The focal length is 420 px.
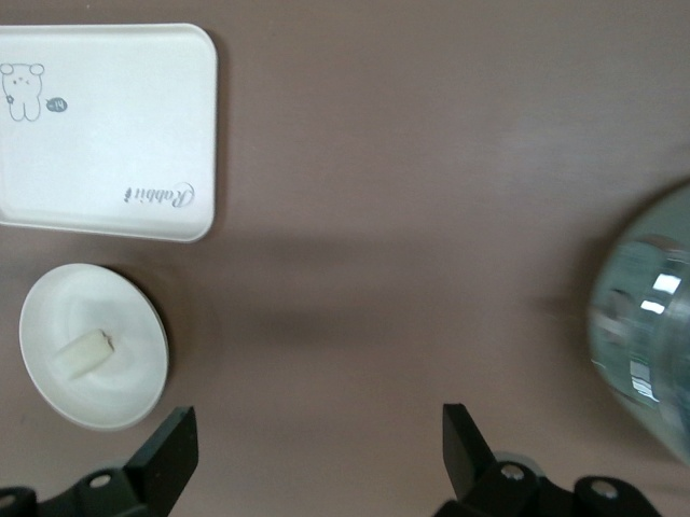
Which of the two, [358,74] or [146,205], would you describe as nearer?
[358,74]

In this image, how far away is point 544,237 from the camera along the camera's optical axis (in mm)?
380

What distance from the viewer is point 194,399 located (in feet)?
1.597

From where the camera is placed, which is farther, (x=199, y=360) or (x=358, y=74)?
(x=199, y=360)

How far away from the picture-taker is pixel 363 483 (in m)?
0.455

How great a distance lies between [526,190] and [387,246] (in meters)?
0.138

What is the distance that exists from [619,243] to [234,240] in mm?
372

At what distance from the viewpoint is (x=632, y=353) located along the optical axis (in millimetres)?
284

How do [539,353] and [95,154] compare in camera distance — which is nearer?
[539,353]

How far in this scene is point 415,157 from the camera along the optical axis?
39.4 centimetres

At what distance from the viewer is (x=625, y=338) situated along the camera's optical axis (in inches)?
11.31

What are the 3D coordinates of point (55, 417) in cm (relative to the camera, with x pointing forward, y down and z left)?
(54.1, 20.6, 38.3)

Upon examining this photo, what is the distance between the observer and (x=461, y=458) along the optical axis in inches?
4.82

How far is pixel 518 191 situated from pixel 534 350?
0.499 ft

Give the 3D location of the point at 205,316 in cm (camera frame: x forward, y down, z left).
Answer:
(46.8, 6.3, 16.0)

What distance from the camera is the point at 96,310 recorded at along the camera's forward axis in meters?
0.496

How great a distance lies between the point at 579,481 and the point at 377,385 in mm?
347
